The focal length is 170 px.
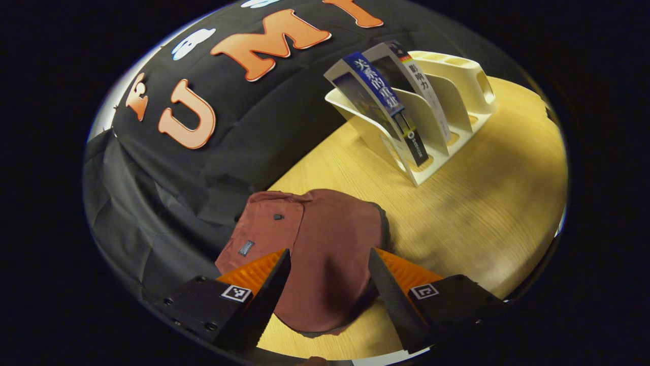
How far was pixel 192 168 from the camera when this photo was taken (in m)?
0.578

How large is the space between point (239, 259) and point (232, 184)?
19.54 inches

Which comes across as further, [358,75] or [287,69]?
[287,69]

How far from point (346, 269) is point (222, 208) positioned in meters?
0.723

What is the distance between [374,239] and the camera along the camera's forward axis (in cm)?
20.0

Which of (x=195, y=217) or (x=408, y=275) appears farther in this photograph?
(x=195, y=217)

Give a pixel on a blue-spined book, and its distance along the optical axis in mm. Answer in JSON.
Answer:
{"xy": [383, 101], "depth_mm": 188}

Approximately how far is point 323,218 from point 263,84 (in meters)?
0.535

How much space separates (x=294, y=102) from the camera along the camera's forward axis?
20.44 inches

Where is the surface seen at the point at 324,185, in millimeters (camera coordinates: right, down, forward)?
(1, -1, 446)

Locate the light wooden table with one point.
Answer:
(482, 203)

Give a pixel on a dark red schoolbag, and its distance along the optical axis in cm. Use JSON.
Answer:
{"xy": [315, 254], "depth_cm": 23.7}

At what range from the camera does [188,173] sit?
0.588 m

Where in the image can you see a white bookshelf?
(447, 107)

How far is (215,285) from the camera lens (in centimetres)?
6.1

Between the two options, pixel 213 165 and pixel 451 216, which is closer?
pixel 451 216

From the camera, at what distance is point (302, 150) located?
0.677 meters

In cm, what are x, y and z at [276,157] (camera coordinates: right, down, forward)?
(-20.2, -13.9, 66.3)

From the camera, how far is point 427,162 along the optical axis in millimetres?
256

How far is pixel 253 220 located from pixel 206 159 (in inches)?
17.40

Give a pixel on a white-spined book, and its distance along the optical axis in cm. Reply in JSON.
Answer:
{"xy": [423, 94], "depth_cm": 18.1}

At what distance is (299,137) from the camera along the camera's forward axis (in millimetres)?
630
